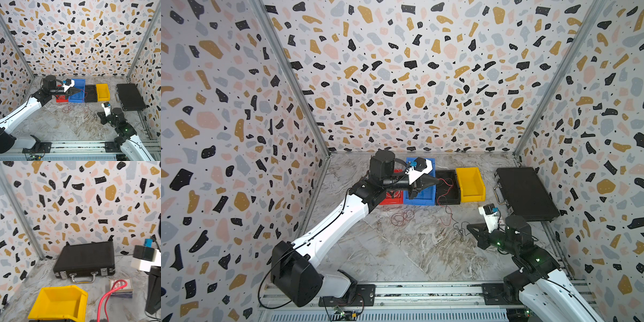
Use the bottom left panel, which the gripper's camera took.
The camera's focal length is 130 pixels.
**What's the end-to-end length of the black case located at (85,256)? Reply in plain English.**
My estimate is 291 mm.

